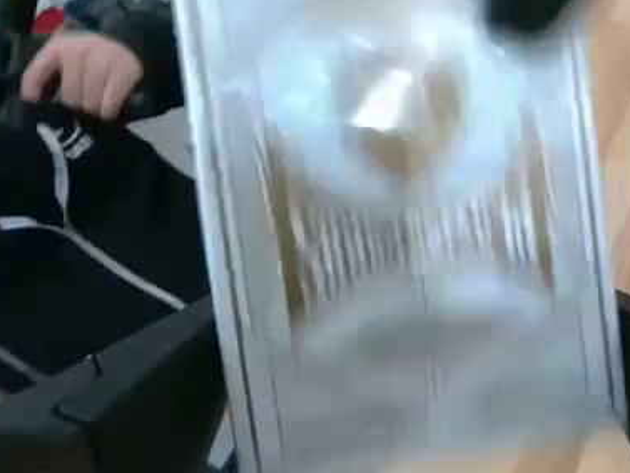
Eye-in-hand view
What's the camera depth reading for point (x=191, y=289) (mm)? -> 723
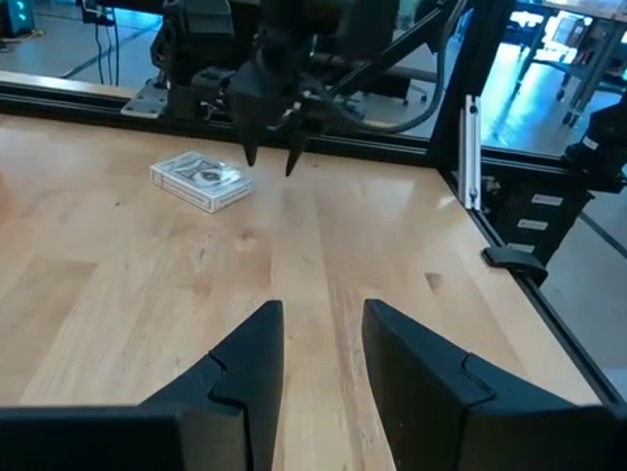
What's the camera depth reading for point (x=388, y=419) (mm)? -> 89
